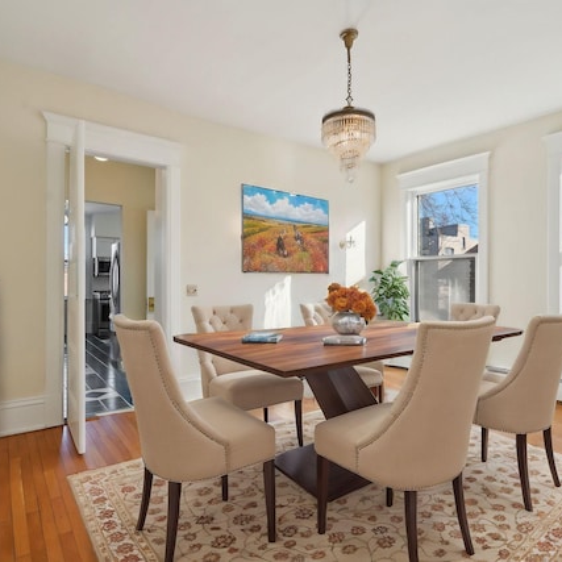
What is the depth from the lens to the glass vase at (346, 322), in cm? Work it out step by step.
Opposite edges: (331, 323), (366, 323)
Real size parallel to the image plane ≈ 20.5 cm
Size in the image = 366 - 331 = 35 px
Focal length ≈ 390 px
Distance = focal length * real size / size in the image = 390 * 20.5 / 35 = 228.4 cm
